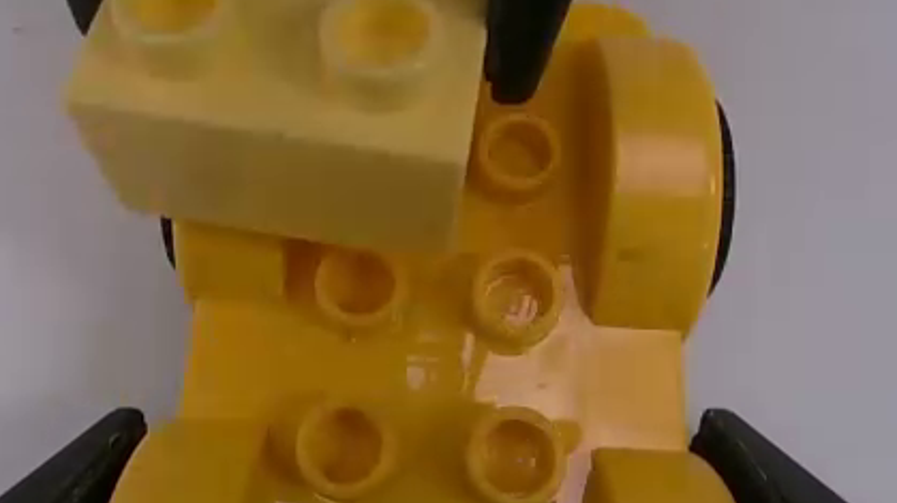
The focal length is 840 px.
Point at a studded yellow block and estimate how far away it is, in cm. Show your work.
Position in the image: (277, 75)
Edge pixels: (106, 1), (481, 57)
Size in the image = sqrt((481 - 106)^2 + (57 - 1)^2) = 379 px
True size: about 3.1 cm
Depth = focal length * true size / size in the image = 840 * 3.1 / 379 = 6.9 cm
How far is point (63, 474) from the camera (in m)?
0.07
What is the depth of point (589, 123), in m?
0.09
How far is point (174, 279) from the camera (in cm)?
10.8
